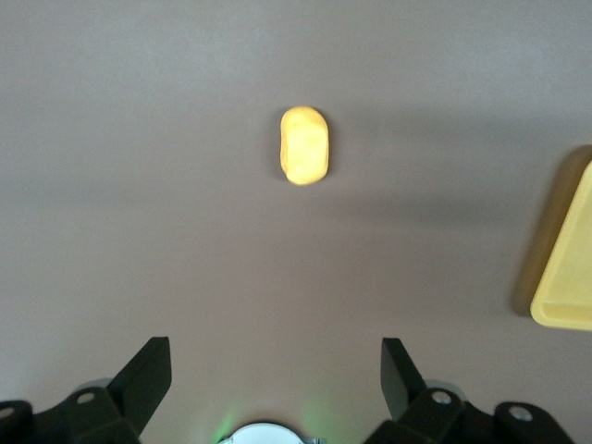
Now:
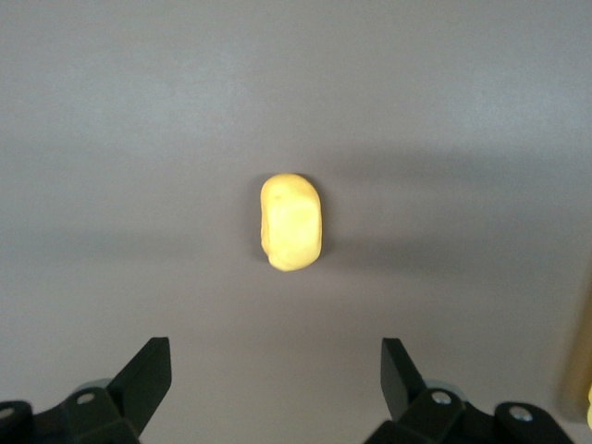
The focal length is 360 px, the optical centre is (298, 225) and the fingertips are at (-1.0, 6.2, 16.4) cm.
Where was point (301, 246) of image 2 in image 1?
[312, 164]
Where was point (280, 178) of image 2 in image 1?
[298, 109]
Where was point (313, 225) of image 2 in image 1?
[322, 147]
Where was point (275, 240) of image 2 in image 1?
[291, 158]
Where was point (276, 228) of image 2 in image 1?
[292, 149]
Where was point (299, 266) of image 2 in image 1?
[310, 181]
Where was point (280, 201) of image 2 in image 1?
[297, 127]
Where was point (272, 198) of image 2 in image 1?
[290, 125]
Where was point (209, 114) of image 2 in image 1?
[239, 56]
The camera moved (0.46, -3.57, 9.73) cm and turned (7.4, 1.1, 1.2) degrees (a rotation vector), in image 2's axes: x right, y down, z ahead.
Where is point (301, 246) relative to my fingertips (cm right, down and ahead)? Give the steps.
In image 1: (312, 164)
Lens distortion: small
Without the rotation = (312, 164) rotated by (-7.4, -1.1, -1.2) degrees = (304, 211)
Parallax in y = 211 - 246 = -35 px
Pixels from centre = 211 - 225 = -14 px
Depth = (focal length · move down - pixels from centre · move ahead) / parallax = (360 · (-3.57) - (-14) · 9.73) / (-35) = (-1285.2 - (-136.22)) / (-35) = -1148.98 / (-35) = 32.8 cm
Right of the camera = (x - centre x) · depth / focal length = (301 - 298) · 32.8 / 360 = 0.3 cm
Down from the camera = (y - centre y) · depth / focal length = (246 - 225) · 32.8 / 360 = 1.9 cm
Offset = (right, down, depth) - fingertips = (0.3, 1.9, 32.8) - (-1.0, 6.2, 16.4) = (1.3, -4.3, 16.4) cm
Between the fingers? no
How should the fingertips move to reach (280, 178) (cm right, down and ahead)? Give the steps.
In image 1: (298, 109)
Lens distortion: small, but the parallax is too slight for a reliable depth
Estimated depth ≈ 32.4 cm
Right of the camera = (x - centre x) · depth / focal length = (280 - 298) · 32.4 / 360 = -1.6 cm
Down from the camera = (y - centre y) · depth / focal length = (178 - 225) · 32.4 / 360 = -4.2 cm
Offset = (right, down, depth) - fingertips = (-1.6, -4.2, 32.4) - (-1.0, 6.2, 16.4) = (-0.6, -10.4, 16.0) cm
Between the fingers? no
